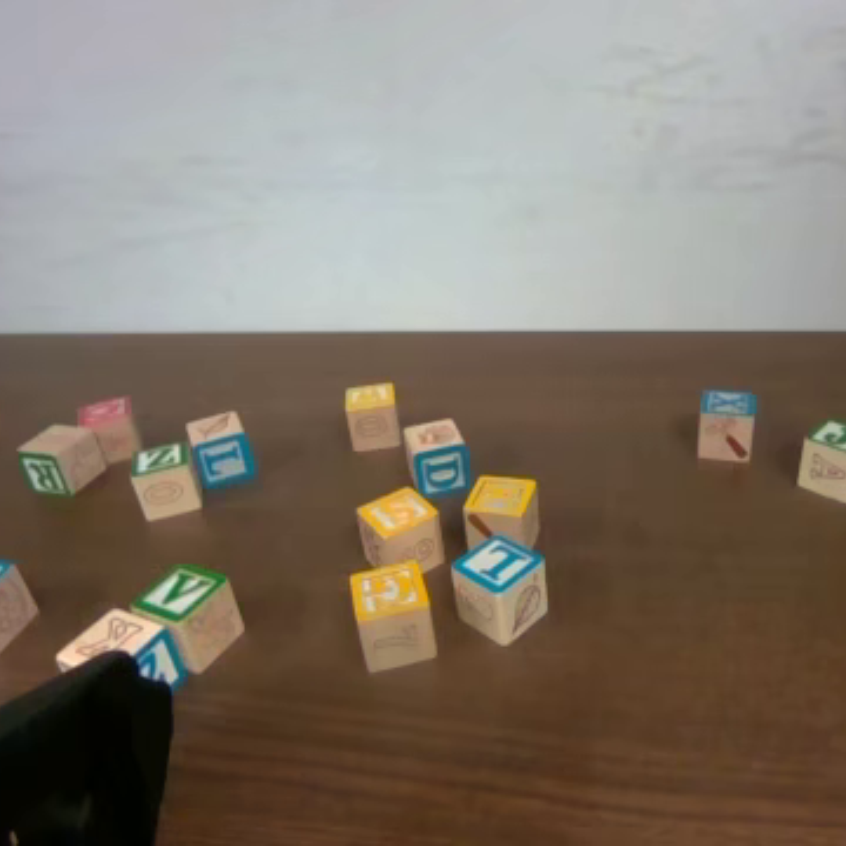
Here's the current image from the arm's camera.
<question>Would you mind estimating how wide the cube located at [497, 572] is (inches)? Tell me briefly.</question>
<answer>The width of the cube located at [497, 572] is 1.8 inches.</answer>
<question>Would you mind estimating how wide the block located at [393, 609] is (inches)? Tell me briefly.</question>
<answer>The width of the block located at [393, 609] is 1.1 inches.</answer>
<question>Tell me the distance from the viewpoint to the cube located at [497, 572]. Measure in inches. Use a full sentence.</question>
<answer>The range from the camera to the cube located at [497, 572] is 12.9 inches.</answer>
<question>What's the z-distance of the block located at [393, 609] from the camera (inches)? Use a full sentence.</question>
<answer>The camera sees the block located at [393, 609] at a depth of 12.2 inches.</answer>
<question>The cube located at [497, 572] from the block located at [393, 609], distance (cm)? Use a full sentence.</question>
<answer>In the real scene, the cube located at [497, 572] and the block located at [393, 609] are separated by 4.6 centimetres, point to point.</answer>
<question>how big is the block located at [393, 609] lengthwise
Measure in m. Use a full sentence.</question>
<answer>Along its longest axis, the block located at [393, 609] measures 0.042 metres.</answer>
